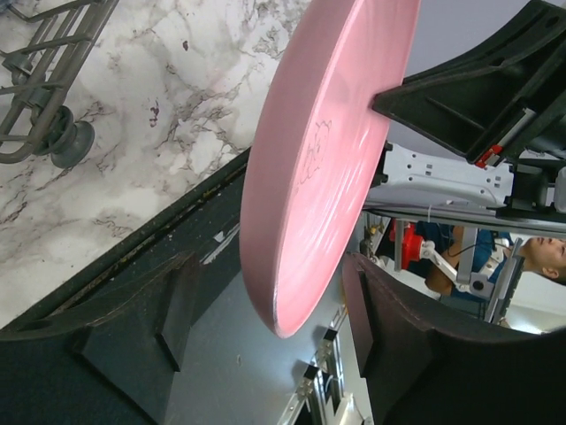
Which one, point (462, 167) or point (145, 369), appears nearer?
point (145, 369)

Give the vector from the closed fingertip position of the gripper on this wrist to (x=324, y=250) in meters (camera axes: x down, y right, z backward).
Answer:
(0.004, 0.033, -0.093)

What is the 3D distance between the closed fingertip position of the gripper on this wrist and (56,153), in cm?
12.6

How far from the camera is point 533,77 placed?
0.22 meters

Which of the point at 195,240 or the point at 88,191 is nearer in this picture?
the point at 88,191

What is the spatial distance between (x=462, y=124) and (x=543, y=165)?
1.158 ft

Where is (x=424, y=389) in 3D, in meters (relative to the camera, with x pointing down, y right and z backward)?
(0.032, 0.026, -0.065)

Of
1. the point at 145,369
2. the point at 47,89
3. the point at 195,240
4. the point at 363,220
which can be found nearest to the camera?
the point at 145,369

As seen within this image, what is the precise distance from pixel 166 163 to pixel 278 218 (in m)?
0.28

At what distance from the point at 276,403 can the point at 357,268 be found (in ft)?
2.10

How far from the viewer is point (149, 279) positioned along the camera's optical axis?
0.11 metres

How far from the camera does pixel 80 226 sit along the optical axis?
284 mm

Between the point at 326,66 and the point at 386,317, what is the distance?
0.235 ft

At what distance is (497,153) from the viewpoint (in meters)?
0.24

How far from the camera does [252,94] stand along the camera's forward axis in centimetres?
46.4

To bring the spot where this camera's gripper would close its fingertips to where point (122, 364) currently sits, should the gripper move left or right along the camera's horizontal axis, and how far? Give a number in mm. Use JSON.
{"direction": "left", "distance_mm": 31}

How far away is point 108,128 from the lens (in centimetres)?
29.3

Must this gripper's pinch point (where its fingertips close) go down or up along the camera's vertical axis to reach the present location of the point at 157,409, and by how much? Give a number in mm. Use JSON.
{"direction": "down", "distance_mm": 38}

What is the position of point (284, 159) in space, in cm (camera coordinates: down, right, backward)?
(-1.8, -0.1, -10.7)

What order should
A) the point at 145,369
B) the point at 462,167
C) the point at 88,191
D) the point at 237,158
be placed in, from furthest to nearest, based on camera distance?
the point at 462,167 → the point at 237,158 → the point at 88,191 → the point at 145,369

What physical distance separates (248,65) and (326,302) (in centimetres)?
56.9

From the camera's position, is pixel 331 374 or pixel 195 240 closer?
pixel 195 240

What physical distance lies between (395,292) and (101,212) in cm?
28.0

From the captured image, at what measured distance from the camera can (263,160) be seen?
0.11 m

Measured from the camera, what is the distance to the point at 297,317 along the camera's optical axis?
0.625 ft

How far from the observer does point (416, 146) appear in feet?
2.04

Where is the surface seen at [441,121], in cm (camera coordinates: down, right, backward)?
(-7.0, 11.5, -25.3)
